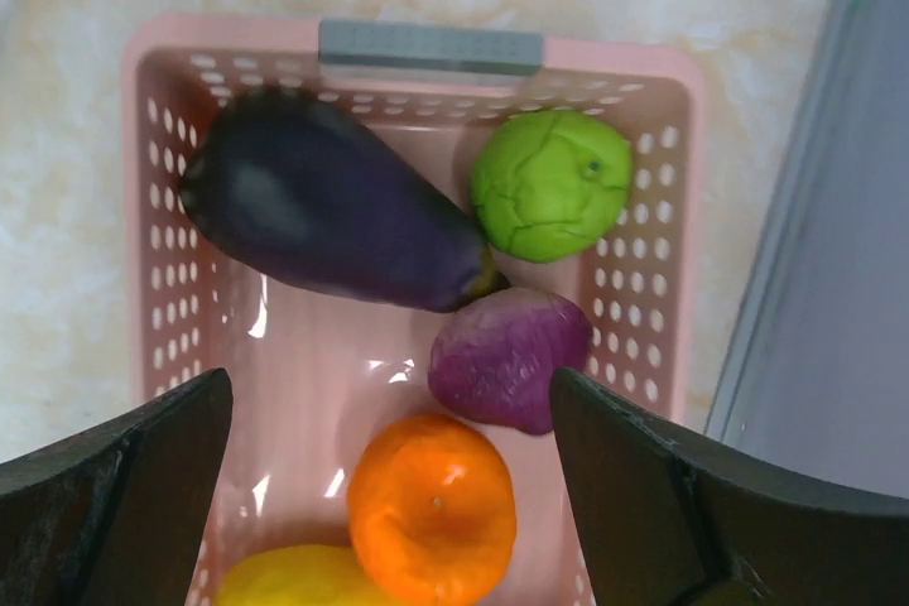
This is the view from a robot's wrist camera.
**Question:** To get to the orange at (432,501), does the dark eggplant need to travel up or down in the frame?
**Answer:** down

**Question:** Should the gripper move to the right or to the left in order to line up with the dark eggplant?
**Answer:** left

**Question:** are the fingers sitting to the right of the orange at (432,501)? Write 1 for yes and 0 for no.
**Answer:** 0

